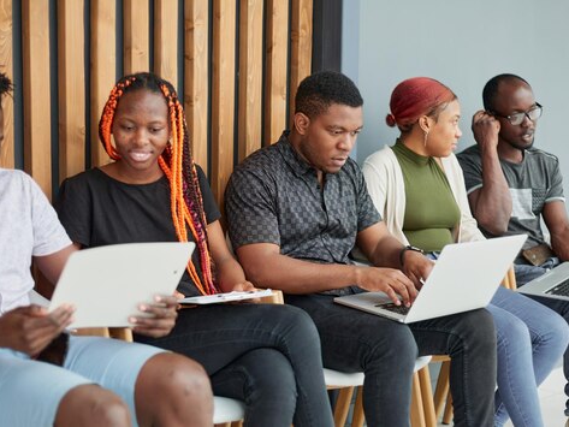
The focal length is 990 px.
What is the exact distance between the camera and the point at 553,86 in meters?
4.95

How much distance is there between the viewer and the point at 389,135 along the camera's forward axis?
415 cm

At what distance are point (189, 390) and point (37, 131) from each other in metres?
1.00

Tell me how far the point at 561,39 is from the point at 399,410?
2.86 metres

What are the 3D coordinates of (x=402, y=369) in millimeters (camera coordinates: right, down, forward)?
(325, 432, 2740)

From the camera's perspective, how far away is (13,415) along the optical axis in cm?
202

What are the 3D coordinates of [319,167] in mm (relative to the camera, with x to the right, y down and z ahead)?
(112, -147, 3183)

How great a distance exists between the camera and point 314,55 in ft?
12.2

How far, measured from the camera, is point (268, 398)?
245 centimetres

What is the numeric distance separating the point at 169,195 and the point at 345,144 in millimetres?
606

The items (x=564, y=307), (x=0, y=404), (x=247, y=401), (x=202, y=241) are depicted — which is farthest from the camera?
(x=564, y=307)

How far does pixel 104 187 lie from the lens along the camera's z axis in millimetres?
2807

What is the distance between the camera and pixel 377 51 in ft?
13.2

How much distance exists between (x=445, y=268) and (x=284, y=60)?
4.07 feet

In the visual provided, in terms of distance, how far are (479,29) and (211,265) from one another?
2.12m

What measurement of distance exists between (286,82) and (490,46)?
1322 millimetres

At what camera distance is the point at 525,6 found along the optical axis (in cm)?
472

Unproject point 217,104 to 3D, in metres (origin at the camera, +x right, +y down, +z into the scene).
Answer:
(-0.23, -0.37, 3.36)

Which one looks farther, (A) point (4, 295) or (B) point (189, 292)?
(B) point (189, 292)

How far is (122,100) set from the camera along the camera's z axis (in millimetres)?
2802

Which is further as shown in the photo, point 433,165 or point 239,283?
point 433,165

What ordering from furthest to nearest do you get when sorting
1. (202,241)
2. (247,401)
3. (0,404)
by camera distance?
(202,241)
(247,401)
(0,404)

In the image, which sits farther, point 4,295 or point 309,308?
point 309,308
